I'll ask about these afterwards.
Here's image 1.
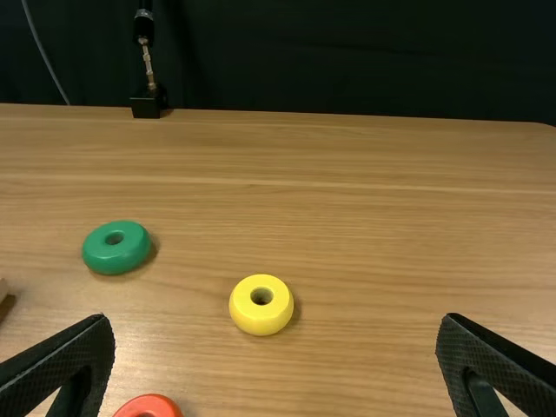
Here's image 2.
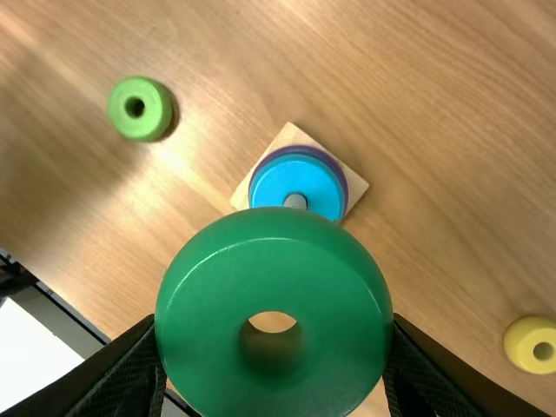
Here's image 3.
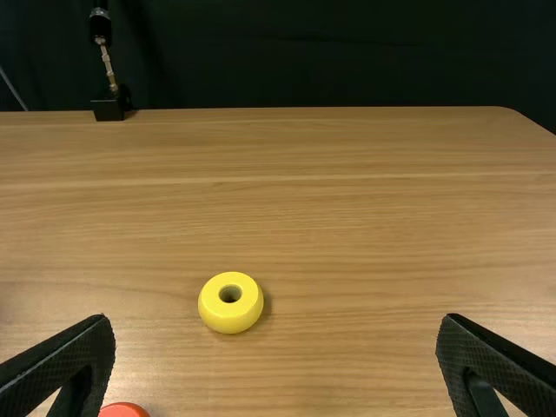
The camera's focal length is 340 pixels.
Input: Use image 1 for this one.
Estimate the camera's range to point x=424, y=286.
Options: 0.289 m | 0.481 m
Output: 0.289 m
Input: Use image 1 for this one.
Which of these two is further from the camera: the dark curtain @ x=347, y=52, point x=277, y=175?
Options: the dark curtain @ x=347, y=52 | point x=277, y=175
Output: the dark curtain @ x=347, y=52
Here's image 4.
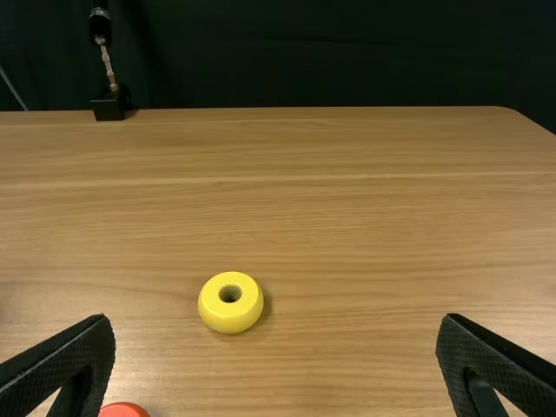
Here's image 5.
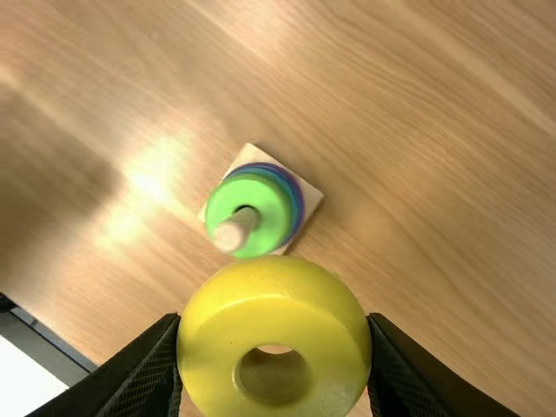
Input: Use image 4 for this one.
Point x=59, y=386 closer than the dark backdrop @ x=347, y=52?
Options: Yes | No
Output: Yes
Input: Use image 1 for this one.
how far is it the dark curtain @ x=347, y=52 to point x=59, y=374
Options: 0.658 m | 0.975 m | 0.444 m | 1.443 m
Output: 0.658 m
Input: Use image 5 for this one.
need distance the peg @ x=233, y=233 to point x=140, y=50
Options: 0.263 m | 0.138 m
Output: 0.263 m
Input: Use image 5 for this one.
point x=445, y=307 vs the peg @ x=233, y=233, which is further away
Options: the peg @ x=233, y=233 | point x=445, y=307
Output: point x=445, y=307
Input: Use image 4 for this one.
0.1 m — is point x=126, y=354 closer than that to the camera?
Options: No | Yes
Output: No
